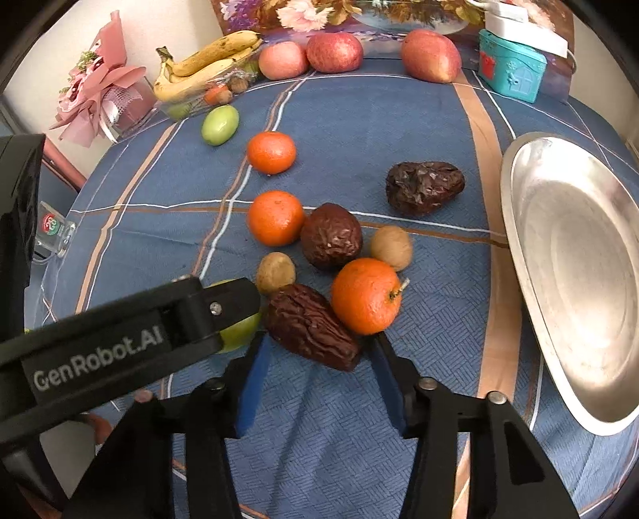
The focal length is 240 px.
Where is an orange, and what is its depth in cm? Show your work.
Pixel: (276, 216)
Edges: (266, 245), (284, 191)
Span in pixels = sqrt((284 - 266)^2 + (245 - 191)^2) = 57 px
Actual span: about 3.5 cm
Depth = focal length * actual span / span in pixels = 240 * 3.5 / 57 = 14.7 cm
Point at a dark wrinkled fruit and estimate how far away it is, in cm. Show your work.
Pixel: (300, 319)
Edges: (269, 299), (359, 357)
Span in pixels = sqrt((359 - 269)^2 + (357 - 299)^2) = 107 px
Actual span: about 5.2 cm
Depth = focal length * actual span / span in pixels = 240 * 5.2 / 107 = 11.7 cm
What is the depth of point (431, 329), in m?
0.118
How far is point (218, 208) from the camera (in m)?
0.188
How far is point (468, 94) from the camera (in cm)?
17.8
